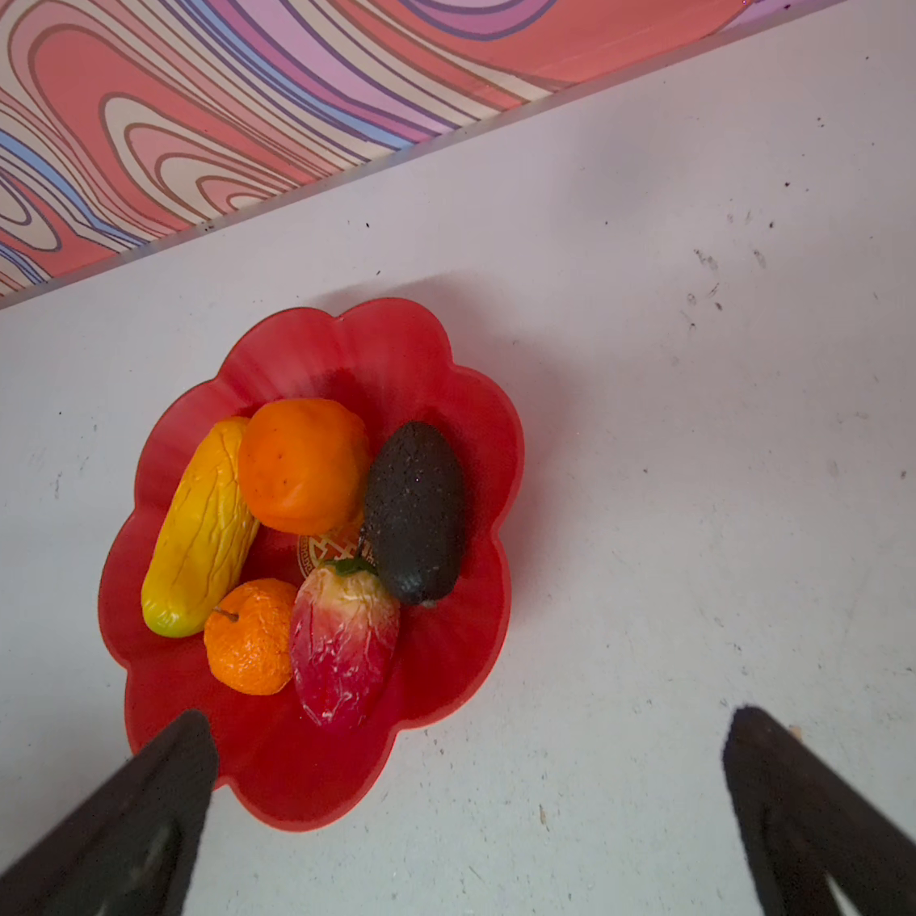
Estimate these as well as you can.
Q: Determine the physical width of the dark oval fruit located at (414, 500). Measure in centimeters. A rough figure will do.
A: 5
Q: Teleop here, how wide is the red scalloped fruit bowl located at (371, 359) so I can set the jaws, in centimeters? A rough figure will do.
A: 25
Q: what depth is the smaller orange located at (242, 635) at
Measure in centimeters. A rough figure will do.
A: 28
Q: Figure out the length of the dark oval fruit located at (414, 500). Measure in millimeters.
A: 87
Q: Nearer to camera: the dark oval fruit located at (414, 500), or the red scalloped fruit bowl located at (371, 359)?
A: dark oval fruit
